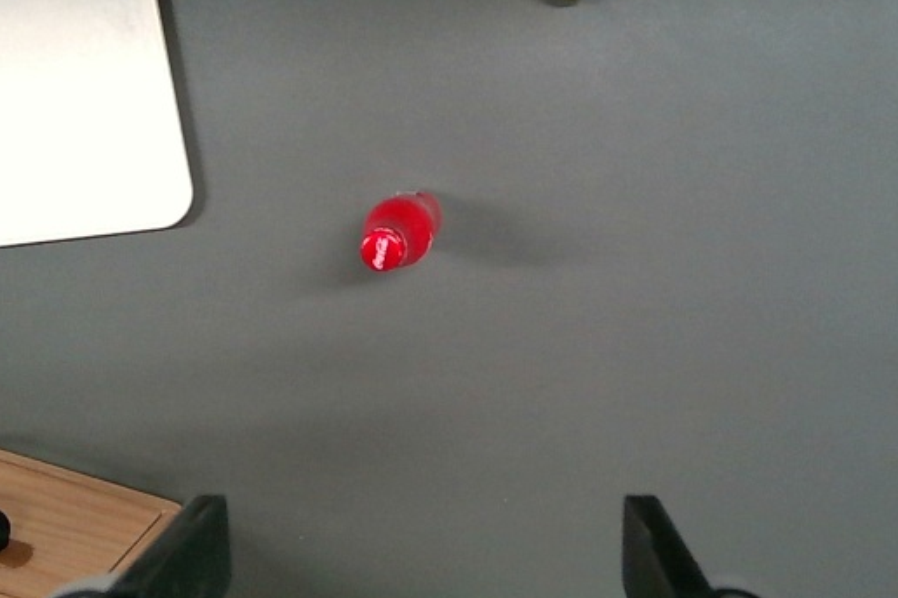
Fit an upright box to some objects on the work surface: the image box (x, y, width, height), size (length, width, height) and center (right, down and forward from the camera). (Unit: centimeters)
red bottle: [360, 193, 82, 78]; [5.5, 4.6, 13.8]; [-3.4, -6.0, 54.6] cm

